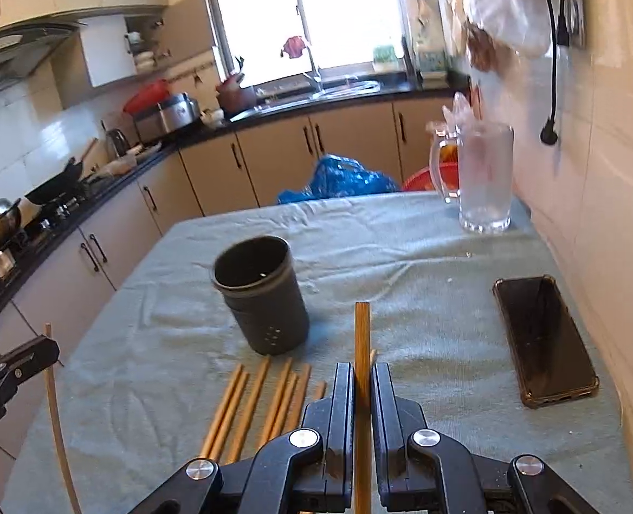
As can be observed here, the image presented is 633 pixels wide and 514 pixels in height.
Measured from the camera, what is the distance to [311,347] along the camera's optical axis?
1.135 ft

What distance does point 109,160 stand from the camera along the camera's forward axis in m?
1.672

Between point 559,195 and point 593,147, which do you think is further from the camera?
point 559,195

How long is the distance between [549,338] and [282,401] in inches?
10.70

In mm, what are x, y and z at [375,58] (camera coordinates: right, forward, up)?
(309, 1682, 1172)

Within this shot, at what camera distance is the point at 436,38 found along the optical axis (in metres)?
1.386

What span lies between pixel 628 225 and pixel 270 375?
0.510 m

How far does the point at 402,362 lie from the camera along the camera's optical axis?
0.989ft

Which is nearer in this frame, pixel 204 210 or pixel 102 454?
pixel 102 454

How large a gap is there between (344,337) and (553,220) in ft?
1.845

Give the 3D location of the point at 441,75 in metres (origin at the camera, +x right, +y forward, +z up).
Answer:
(0.633, 1.499, 0.994)

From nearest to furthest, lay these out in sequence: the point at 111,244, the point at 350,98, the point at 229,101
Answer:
the point at 111,244, the point at 350,98, the point at 229,101

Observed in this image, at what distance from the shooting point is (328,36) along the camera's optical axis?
5.559 feet

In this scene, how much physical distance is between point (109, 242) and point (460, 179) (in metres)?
1.278

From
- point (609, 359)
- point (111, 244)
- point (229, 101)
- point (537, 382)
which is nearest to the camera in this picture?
point (537, 382)

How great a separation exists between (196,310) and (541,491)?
0.459 metres

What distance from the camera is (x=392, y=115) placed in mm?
1337

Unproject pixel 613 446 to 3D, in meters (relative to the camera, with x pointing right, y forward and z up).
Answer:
(0.241, 0.156, -0.153)

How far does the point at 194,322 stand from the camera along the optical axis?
425 millimetres

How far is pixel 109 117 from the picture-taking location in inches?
65.82

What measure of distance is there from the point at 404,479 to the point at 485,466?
0.020 metres

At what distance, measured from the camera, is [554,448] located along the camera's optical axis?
0.597ft

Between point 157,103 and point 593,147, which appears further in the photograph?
point 157,103
